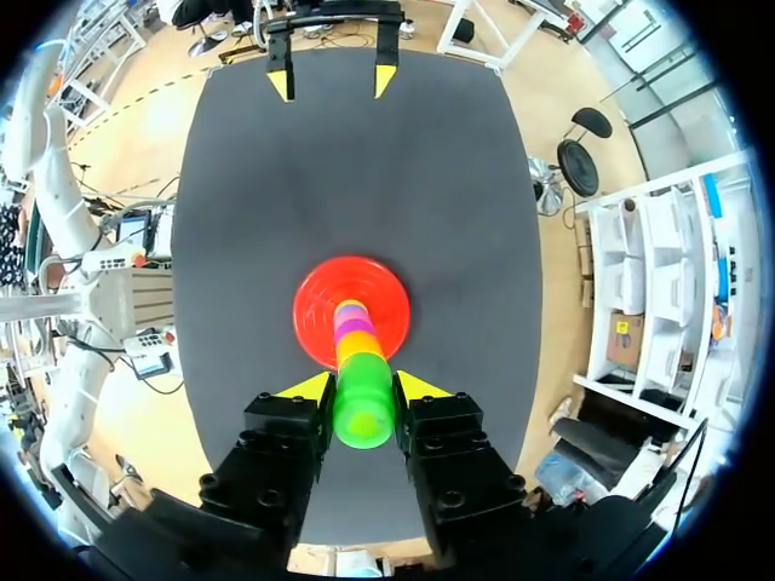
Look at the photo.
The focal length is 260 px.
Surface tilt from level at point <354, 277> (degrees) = 5 deg
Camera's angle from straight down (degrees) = 7 deg
